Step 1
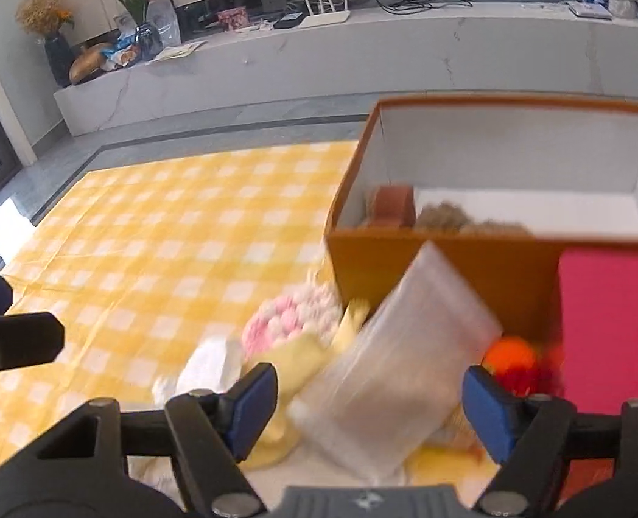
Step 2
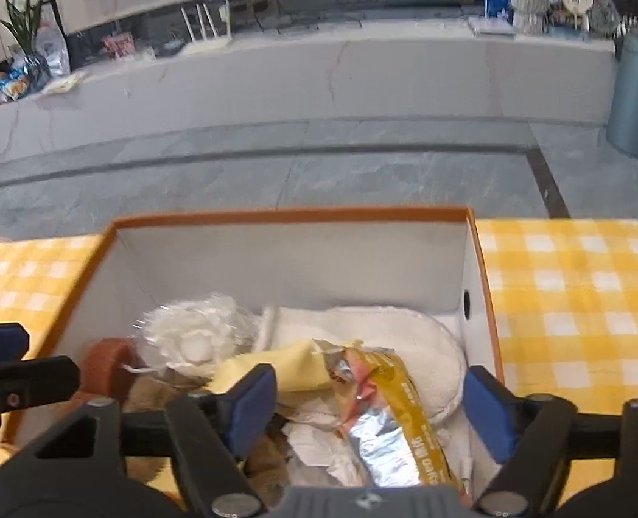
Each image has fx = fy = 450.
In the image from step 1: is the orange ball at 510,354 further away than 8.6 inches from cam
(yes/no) yes
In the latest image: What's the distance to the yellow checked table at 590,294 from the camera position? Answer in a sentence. I'd say 14.9 inches.
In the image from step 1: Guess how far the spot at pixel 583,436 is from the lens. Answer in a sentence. I'd estimate 2.9 inches.
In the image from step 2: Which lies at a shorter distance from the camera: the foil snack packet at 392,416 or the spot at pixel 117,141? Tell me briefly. Should be the foil snack packet at 392,416.
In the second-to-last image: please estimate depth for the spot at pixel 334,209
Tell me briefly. About 12.8 inches from the camera.
